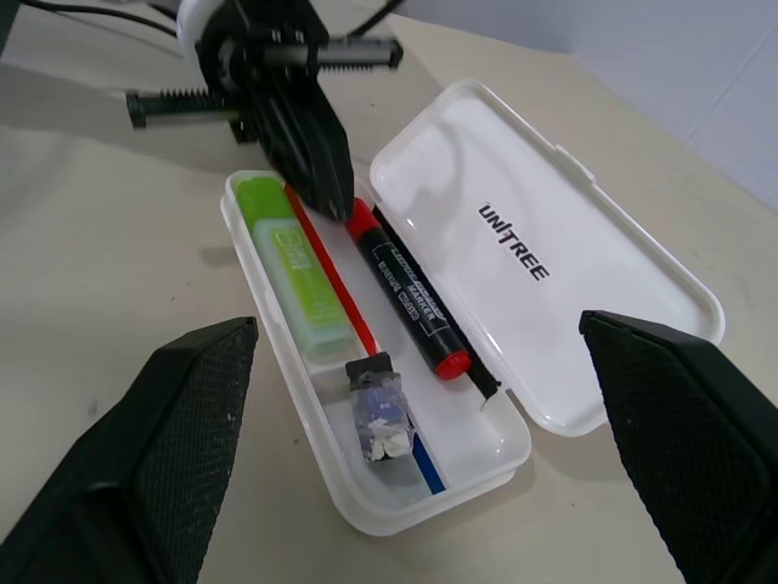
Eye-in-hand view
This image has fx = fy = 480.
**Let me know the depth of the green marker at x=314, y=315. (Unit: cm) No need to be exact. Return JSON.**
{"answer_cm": 21}

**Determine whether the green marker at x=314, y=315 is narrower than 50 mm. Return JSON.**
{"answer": true}

